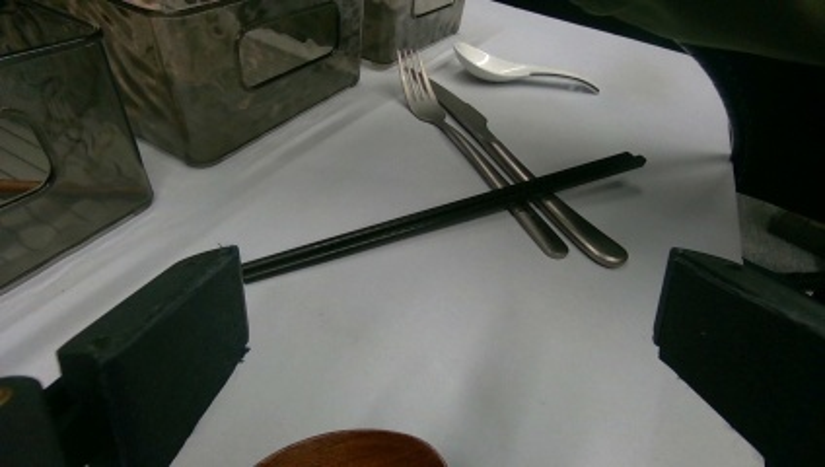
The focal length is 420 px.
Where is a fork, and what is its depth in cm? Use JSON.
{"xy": [429, 111], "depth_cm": 28.9}
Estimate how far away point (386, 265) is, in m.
0.189
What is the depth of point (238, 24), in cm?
19.8
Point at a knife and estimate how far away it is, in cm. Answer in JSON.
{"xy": [600, 248], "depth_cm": 20.9}
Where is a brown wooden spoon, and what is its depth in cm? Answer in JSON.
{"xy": [364, 448], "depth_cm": 11.9}
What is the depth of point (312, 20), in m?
0.241
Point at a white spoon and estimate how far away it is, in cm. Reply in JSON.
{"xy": [491, 69], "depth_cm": 33.7}
